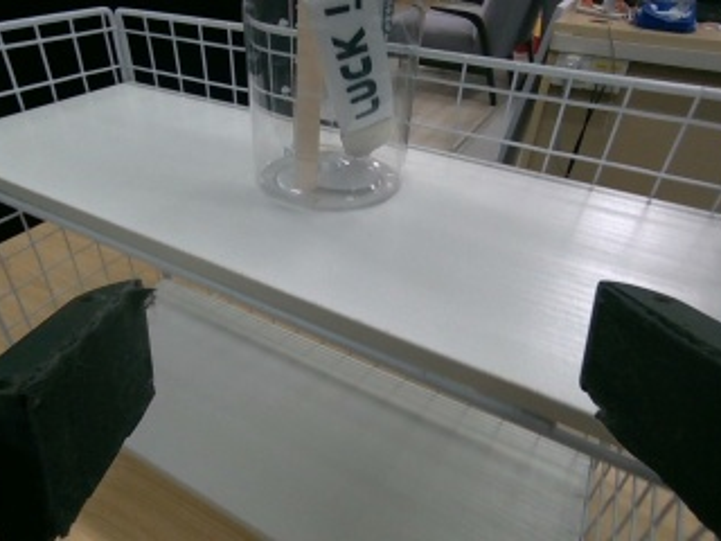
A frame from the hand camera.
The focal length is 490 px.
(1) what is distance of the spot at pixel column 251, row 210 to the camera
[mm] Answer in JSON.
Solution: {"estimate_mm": 214}
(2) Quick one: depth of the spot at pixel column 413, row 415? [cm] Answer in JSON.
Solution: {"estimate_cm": 35.9}
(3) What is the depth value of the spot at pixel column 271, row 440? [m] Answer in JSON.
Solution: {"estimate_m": 0.334}
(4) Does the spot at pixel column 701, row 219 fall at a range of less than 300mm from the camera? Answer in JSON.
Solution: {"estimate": true}
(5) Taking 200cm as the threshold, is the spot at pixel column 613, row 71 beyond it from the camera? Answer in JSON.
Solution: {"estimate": false}
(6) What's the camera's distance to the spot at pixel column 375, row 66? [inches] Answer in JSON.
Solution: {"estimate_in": 7.6}
